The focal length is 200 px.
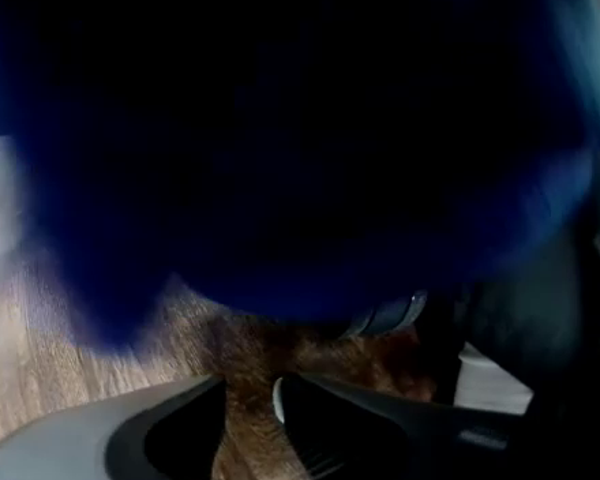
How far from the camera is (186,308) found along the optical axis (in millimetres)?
103

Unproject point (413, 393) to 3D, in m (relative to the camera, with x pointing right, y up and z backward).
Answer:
(0.087, -0.102, -0.117)

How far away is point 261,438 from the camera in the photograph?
0.08 meters

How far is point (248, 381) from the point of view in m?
0.09

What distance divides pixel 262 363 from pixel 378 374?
7.8cm

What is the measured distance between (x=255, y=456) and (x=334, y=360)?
0.07 metres

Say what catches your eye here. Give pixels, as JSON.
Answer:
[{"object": "cloth", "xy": [297, 139]}]

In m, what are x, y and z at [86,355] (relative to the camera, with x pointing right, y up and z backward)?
(-0.121, -0.064, -0.066)

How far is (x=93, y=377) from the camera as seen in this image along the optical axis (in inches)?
2.41

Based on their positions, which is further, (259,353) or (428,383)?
(428,383)

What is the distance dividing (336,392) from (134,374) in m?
0.11

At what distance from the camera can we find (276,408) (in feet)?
0.29

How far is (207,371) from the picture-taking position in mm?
89

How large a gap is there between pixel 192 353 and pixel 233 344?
0.02 meters

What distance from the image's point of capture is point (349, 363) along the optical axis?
0.383ft

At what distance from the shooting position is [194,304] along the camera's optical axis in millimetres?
106
